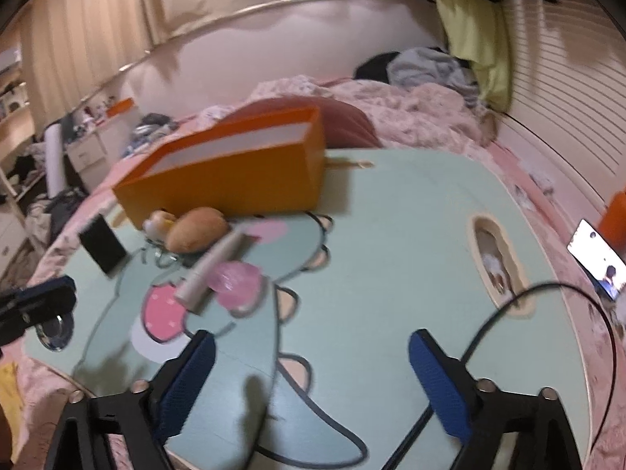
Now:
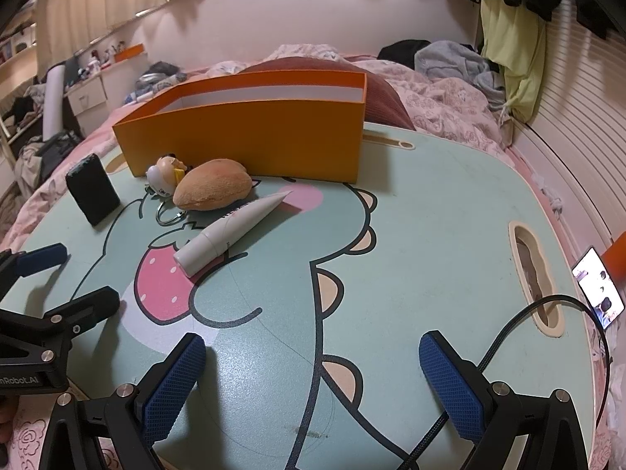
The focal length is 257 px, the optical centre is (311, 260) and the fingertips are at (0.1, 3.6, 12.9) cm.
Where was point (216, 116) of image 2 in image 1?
[194, 171]
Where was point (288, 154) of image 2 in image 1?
[254, 196]
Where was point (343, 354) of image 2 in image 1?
[297, 351]
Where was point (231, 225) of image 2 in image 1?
[211, 261]
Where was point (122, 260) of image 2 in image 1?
[131, 299]
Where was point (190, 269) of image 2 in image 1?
[183, 299]
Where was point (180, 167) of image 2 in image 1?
[170, 219]
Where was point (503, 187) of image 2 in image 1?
[466, 183]
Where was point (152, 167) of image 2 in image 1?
[147, 222]
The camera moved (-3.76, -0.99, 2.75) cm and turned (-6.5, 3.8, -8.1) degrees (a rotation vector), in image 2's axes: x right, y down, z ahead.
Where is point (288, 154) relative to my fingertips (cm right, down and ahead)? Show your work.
In image 1: (254, 196)
Lens distortion: small
With the camera's turn undone = (254, 196) rotated by (6.5, -3.8, 8.1) degrees = (246, 154)
Shift in x = 246 - 288 = -42 px
Pixels from centre = 246 - 311 = -65 px
Depth = (focal length * move right - pixels from centre * move ahead) / shift = (257 * (-3.76) - (-65) * 2.75) / (-42) = (-966.32 - (-178.75)) / (-42) = -787.57 / (-42) = 18.8 cm
Right of the camera ~ -1.8 cm
Down from the camera ~ -8.2 cm
From the fingertips = (right, down, depth) - fingertips = (-1.8, -8.2, 18.8) - (0.1, 3.6, 12.9) = (-1.9, -11.8, 5.9) cm
Between the fingers? no
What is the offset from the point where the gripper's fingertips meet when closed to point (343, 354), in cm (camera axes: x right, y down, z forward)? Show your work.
In image 1: (297, 351)
Lens distortion: small
With the camera's turn undone = (297, 351) rotated by (6.5, -3.8, 8.1) degrees = (270, 316)
Shift in x = 270 - 343 = -73 px
Pixels from centre = 270 - 311 = -41 px
Depth = (focal length * move right - pixels from centre * move ahead) / shift = (257 * (-3.76) - (-41) * 2.75) / (-73) = (-966.32 - (-112.75)) / (-73) = -853.57 / (-73) = 11.7 cm
Right of the camera ~ 1.5 cm
Down from the camera ~ 4.5 cm
From the fingertips = (right, down, depth) - fingertips = (1.5, 4.5, 11.7) - (0.1, 3.6, 12.9) = (1.4, 0.9, -1.2) cm
Between the fingers? yes
